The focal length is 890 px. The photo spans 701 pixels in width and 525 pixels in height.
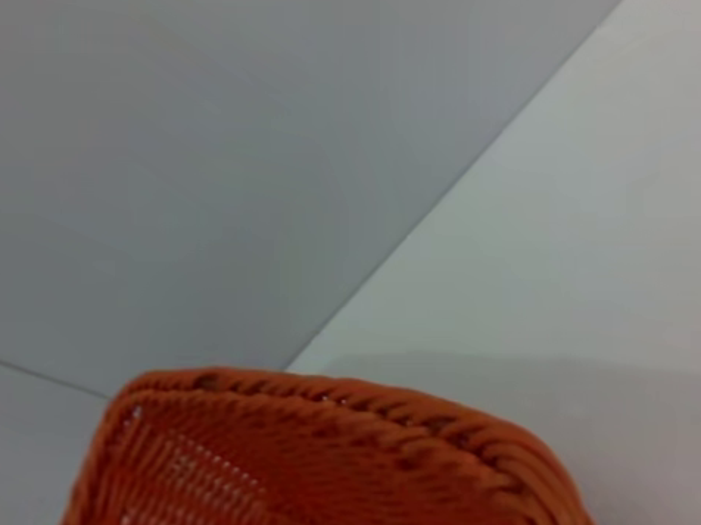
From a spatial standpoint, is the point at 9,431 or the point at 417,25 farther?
the point at 9,431

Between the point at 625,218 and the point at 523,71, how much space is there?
4.27 inches

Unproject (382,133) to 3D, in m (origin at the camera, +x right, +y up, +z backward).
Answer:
(0.015, 0.063, -0.433)

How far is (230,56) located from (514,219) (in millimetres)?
146

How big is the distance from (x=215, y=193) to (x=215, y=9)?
95 mm

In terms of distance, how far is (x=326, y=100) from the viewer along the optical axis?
41.5cm

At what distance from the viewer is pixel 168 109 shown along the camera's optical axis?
40.2 centimetres

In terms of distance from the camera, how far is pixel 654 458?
295mm

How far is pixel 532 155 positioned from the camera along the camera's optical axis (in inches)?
16.46

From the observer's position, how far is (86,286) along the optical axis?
1.515 ft

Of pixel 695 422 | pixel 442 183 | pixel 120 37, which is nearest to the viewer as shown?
pixel 695 422

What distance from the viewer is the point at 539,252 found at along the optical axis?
38.3 cm

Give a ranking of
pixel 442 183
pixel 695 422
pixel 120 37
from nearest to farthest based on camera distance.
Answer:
pixel 695 422 < pixel 120 37 < pixel 442 183

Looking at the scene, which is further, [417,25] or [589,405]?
[417,25]

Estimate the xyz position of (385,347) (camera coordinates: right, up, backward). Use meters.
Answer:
(0.018, -0.044, -0.454)

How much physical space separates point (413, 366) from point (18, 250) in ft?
0.663

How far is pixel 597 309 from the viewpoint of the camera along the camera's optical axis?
342 mm

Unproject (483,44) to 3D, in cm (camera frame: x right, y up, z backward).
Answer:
(6.1, 9.9, -41.3)

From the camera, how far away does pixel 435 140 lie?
443 millimetres

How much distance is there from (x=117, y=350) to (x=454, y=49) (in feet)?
0.809

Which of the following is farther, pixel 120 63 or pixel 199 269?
pixel 199 269

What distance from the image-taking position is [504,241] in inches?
16.03

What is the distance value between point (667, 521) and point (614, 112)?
0.579 feet
